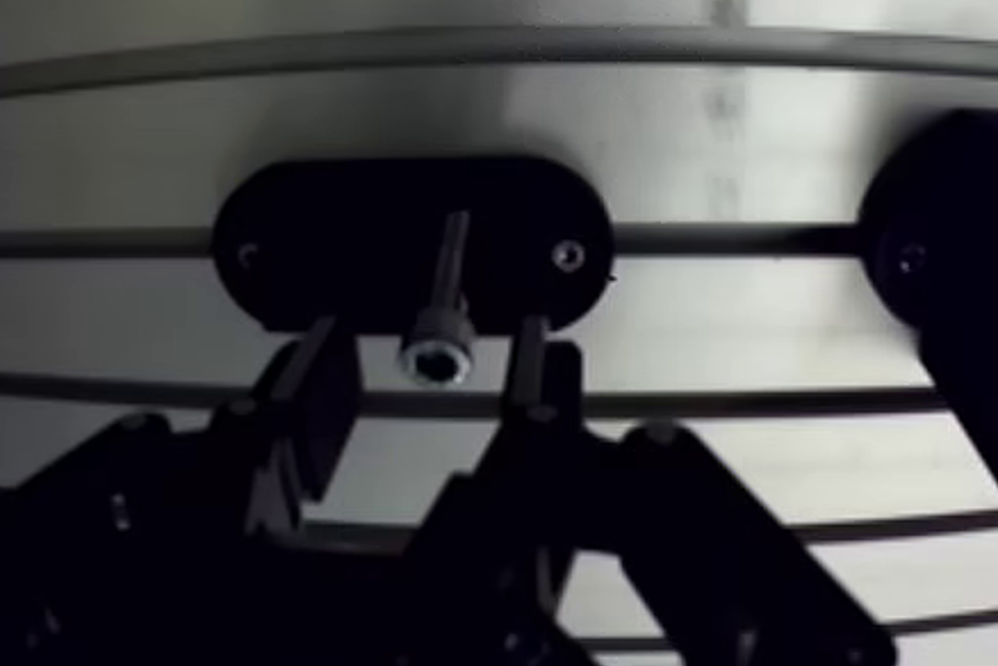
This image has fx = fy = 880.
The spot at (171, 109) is 0mm above the table.
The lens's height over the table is 207mm.
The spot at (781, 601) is 135mm above the table.
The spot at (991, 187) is 30mm above the table.
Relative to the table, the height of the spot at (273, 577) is 137mm.
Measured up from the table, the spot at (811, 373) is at 0mm.
